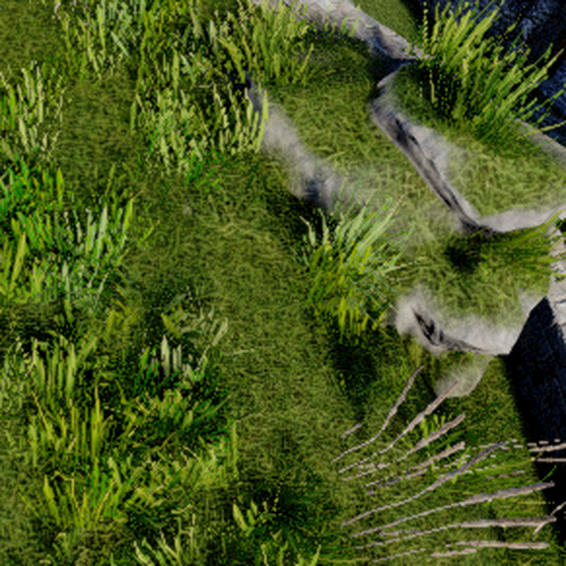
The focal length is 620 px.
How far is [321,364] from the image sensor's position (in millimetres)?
4618

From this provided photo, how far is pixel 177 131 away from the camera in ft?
16.9

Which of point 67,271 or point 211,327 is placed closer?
point 67,271

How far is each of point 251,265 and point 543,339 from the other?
8.50 ft

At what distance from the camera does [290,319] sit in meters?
4.73

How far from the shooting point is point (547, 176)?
5044 millimetres

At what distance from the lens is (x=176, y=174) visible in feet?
16.9

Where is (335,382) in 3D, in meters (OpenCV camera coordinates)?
(0.34, 0.65, 4.58)

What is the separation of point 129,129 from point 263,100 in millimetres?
1232

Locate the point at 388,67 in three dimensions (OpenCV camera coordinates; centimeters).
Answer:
(100, -211, 589)

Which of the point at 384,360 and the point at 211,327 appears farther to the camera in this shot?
the point at 384,360

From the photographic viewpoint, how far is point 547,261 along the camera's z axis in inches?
199

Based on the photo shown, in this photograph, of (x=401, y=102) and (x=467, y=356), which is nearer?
(x=401, y=102)

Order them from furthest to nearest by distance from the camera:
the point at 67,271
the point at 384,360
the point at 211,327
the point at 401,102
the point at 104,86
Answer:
the point at 104,86 > the point at 401,102 > the point at 384,360 > the point at 211,327 > the point at 67,271

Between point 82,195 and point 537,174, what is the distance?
3.59 metres

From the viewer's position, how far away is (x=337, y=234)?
4662 millimetres

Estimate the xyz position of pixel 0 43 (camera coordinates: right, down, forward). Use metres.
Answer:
(-2.71, -2.30, 5.44)

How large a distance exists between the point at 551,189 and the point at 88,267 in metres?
3.61

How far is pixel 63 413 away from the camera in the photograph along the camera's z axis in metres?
3.85

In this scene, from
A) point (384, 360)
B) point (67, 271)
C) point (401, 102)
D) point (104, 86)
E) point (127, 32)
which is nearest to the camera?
point (67, 271)

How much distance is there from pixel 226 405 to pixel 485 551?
73.5 inches

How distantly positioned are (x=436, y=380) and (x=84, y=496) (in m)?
2.95

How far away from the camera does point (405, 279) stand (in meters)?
5.10
